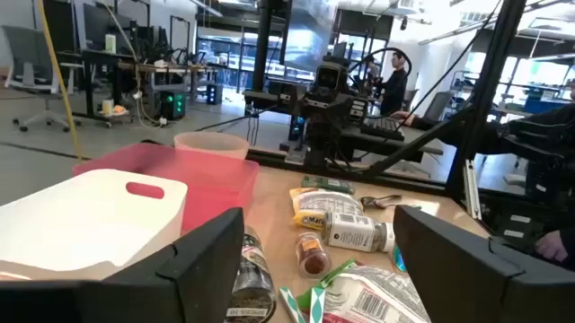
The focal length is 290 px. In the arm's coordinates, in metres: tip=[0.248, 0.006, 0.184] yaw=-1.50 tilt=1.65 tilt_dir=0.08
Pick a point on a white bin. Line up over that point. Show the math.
White bin: at (81, 229)
Going straight down, the gripper lands: below the image
Gap right in the image ≈ -0.261 m
Gap up in the image ≈ 0.240 m
Image right, in the arm's axes = (cos(yaw), sin(yaw)) = (cos(-1.50), sin(-1.50)) = (0.071, -0.997)
Image up, in the arm's axes = (-sin(yaw), cos(yaw)) = (0.997, 0.071)
Move = gap right * image right + gap up * image up = -0.261 * (0.071, -0.997) + 0.240 * (0.997, 0.071) = (0.221, 0.277) m
Target = tip + move = (0.248, 0.006) + (0.221, 0.277) = (0.469, 0.283) m
Distance to move = sqrt(0.221^2 + 0.277^2) = 0.354 m
Lined up already (within 0.02 m)? 0.354 >= 0.02, so no
